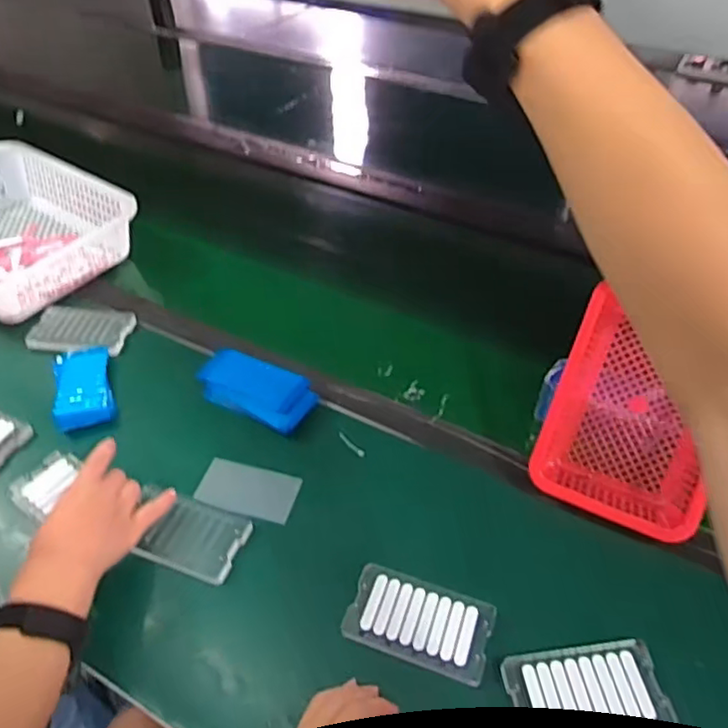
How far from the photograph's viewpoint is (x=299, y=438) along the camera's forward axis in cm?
67.2

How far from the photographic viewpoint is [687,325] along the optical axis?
0.893 ft

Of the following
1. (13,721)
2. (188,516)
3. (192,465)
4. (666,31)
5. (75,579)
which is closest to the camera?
(13,721)

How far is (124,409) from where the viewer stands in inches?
27.45

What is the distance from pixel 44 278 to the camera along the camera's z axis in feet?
2.54

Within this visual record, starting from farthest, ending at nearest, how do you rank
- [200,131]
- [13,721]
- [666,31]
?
1. [666,31]
2. [200,131]
3. [13,721]

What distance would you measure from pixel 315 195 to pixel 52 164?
1.319ft

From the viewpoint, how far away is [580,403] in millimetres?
650

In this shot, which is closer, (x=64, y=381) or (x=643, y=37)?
(x=64, y=381)

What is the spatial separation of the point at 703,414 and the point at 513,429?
422mm

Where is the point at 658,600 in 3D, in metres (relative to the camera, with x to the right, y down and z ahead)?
(0.259, 0.209, 0.546)

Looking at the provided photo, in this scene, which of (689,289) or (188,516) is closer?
(689,289)

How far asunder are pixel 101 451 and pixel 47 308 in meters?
0.31

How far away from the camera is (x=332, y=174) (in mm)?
1067

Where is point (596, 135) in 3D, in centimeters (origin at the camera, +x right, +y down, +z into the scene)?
(10.4, -10.2, 27.7)

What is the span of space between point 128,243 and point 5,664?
0.59 metres

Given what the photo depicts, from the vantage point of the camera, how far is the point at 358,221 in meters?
1.01

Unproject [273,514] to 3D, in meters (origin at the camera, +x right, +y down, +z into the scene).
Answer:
(-0.088, 0.146, 0.603)

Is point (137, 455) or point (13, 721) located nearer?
point (13, 721)

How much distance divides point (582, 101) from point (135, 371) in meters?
0.60

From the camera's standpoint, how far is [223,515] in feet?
1.96

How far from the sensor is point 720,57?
1.35 m

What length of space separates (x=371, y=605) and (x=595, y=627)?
21.7 centimetres
